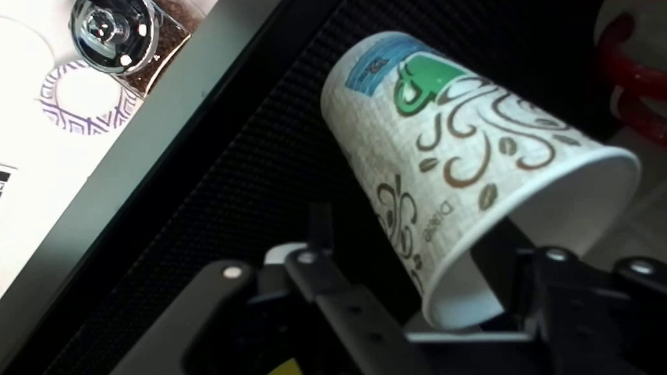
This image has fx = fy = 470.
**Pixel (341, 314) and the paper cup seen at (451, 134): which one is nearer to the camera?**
Pixel (341, 314).

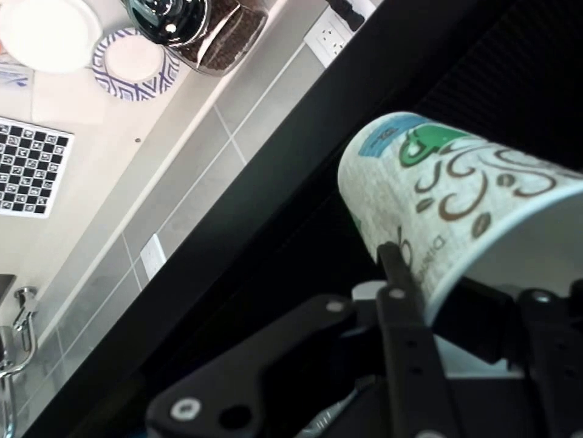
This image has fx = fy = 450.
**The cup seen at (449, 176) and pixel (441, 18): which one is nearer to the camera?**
The cup seen at (449, 176).

